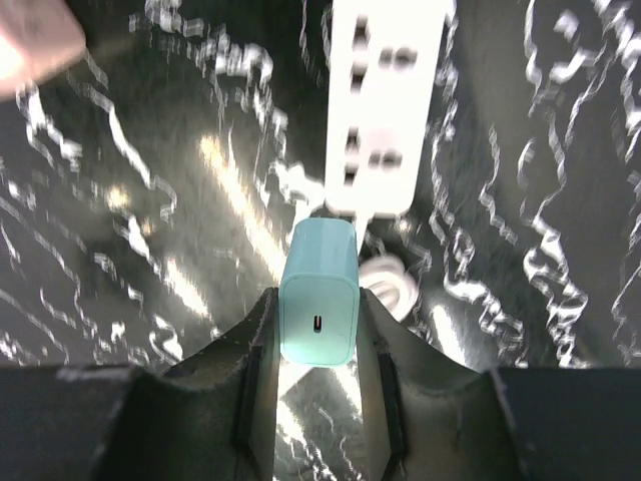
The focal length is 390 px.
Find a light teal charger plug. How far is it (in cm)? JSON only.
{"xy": [317, 269], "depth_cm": 12.9}
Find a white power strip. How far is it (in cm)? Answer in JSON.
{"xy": [386, 95], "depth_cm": 18.9}
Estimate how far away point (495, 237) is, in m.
0.260
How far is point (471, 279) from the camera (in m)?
0.279
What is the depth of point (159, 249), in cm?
28.1
